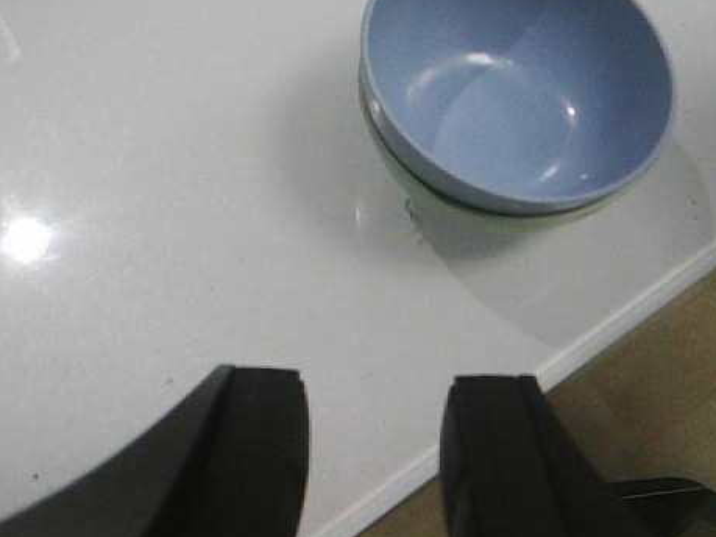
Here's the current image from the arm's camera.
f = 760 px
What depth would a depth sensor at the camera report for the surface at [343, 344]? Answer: 13.3 inches
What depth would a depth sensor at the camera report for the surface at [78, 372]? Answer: 13.1 inches
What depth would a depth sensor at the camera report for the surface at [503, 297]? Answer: 13.7 inches
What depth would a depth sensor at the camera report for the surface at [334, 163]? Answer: 14.6 inches
